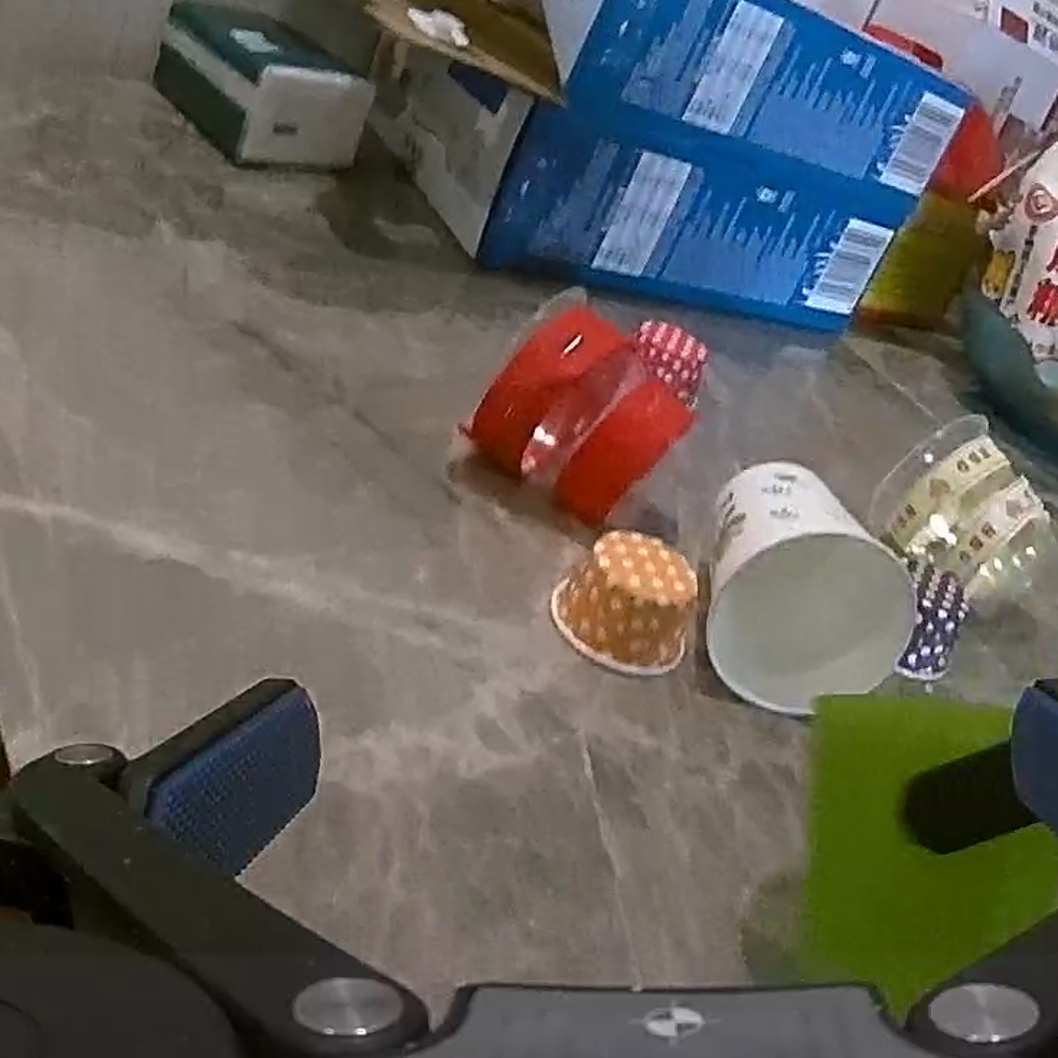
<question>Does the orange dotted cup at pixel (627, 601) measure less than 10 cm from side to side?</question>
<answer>Yes.</answer>
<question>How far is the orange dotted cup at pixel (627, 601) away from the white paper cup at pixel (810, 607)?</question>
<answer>It's about 6.0 cm.</answer>
